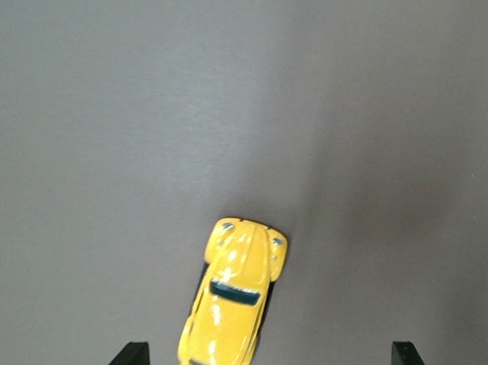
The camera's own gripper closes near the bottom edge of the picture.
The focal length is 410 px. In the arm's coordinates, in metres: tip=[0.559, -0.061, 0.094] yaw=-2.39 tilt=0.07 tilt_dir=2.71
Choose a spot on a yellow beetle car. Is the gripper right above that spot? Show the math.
Yellow beetle car: at (246, 251)
Where the gripper would land: (276, 280)
Error right in the picture ≈ -0.017 m
Error up in the picture ≈ 0.020 m
Picture right, in the arm's axes = (cos(yaw), sin(yaw)) = (cos(-2.39), sin(-2.39)) = (-0.731, -0.683)
Picture up, in the arm's axes = (-sin(yaw), cos(yaw)) = (0.683, -0.731)
Move = error right × picture right + error up × picture up = -0.017 × (-0.731, -0.683) + 0.020 × (0.683, -0.731) = (0.026, -0.003) m
Goal = tip + move = (0.559, -0.061) + (0.026, -0.003) = (0.585, -0.064) m
Distance to move = √(0.026² + (-0.003)²) = 0.026 m
Lined up (within 0.02 m)? 0.026 ≥ 0.02, so no
